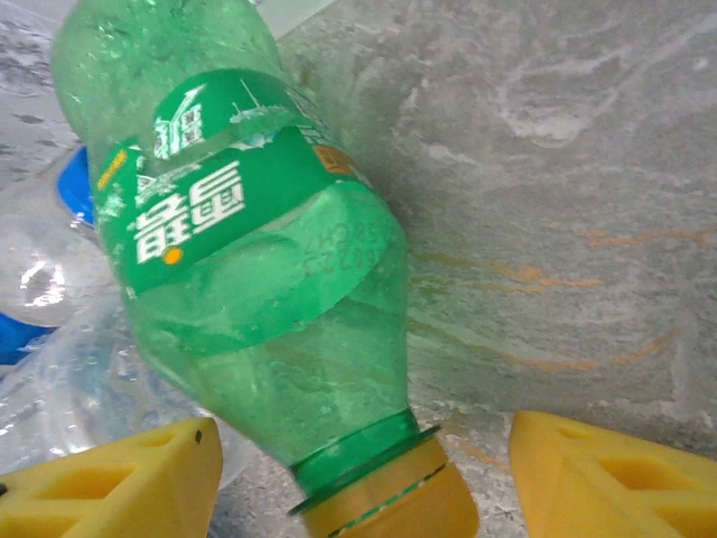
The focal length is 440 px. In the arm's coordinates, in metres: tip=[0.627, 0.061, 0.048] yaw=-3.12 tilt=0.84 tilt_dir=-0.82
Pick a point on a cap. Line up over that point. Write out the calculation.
Cap: pixel (387, 511)
Spot straight below the gripper: (419, 417)
Gap right in the picture ≈ 0.017 m, ignoring height (the point only appears left of the landing spot because of the viewpoint)
Gap up in the picture ≈ -0.006 m
Picture right, in the arm's axes = (cos(yaw), sin(yaw)) = (cos(-3.12), sin(-3.12)) = (-1.000, -0.022)
Picture up, in the arm's axes = (-sin(yaw), cos(yaw)) = (0.022, -1.000)
Move = gap right × picture right + gap up × picture up = 0.017 × (-1.000, -0.022) + (-0.006) × (0.022, -1.000) = (-0.017, 0.006) m
Goal = tip + move = (0.627, 0.061) + (-0.017, 0.006) = (0.610, 0.067) m
Length of the move = √((-0.017)² + 0.006²) = 0.018 m
Already lined up (within 0.02 m)? 0.018 < 0.02, so yes
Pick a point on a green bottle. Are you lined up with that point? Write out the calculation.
Green bottle: pixel (258, 247)
Spot straight below the gripper: (419, 417)
Gap right in the picture ≈ 0.004 m
Gap up in the picture ≈ 0.035 m
Picture right, in the arm's axes = (cos(yaw), sin(yaw)) = (cos(-3.12), sin(-3.12)) = (-1.000, -0.022)
Picture up, in the arm's axes = (-sin(yaw), cos(yaw)) = (0.022, -1.000)
Move = gap right × picture right + gap up × picture up = 0.004 × (-1.000, -0.022) + 0.035 × (0.022, -1.000) = (-0.003, -0.035) m
Goal = tip + move = (0.627, 0.061) + (-0.003, -0.035) = (0.624, 0.026) m
Length of the move = √((-0.003)² + (-0.035)²) = 0.035 m
Lined up (within 0.02 m)? 0.035 ≥ 0.02, so no
